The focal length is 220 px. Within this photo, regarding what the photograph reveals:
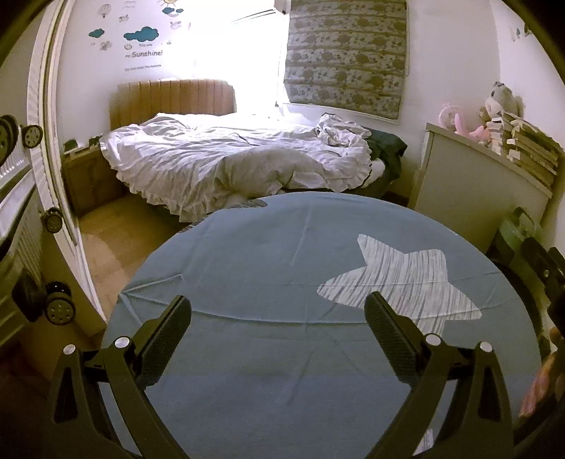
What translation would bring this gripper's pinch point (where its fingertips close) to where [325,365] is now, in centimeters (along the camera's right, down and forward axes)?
(3.9, 6.9, 1.7)

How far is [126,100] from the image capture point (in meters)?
1.40

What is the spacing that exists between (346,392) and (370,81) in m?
2.12

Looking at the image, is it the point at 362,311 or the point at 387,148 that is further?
the point at 387,148

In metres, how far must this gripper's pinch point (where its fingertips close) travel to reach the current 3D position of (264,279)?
0.09

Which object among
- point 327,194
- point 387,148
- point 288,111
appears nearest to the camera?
point 327,194

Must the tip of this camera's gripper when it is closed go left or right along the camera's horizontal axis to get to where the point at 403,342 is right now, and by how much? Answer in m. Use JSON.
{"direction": "right", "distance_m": 0.044}

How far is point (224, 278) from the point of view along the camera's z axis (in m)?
0.22

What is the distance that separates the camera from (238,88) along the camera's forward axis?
91.21 inches

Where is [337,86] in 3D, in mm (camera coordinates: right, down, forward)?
(564, -1401, 1631)

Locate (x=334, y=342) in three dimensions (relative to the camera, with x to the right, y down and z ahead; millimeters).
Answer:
(49, 92, 166)

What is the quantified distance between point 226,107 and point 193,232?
8.886ft

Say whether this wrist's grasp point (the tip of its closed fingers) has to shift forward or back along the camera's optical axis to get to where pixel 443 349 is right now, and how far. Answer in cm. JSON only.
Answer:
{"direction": "back", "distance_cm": 8.3}

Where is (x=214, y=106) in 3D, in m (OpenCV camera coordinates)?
(-0.771, -1.579, 2.237)

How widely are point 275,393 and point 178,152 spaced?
46.49 inches

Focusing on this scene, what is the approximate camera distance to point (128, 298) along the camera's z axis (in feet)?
0.56

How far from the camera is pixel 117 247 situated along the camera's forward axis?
1062 mm

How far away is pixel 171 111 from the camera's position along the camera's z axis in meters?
1.85

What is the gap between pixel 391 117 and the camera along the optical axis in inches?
58.66

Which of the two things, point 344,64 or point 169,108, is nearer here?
point 344,64

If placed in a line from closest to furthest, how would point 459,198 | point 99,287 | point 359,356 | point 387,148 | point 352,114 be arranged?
point 359,356, point 459,198, point 99,287, point 387,148, point 352,114

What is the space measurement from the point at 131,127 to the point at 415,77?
252.5 cm

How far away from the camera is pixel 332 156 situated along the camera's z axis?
3.418 feet

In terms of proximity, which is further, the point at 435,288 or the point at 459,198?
the point at 459,198

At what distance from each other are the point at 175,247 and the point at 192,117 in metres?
2.24

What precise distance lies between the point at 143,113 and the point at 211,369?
2369 millimetres

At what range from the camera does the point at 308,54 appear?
5.252ft
